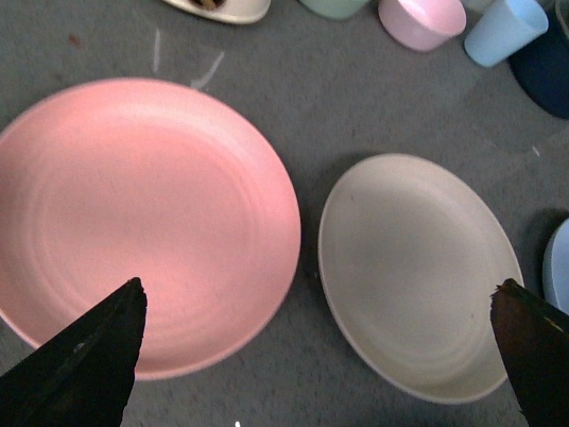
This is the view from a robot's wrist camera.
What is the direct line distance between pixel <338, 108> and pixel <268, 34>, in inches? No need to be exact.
Approximately 5 in.
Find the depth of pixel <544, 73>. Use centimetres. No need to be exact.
Approximately 59 cm.
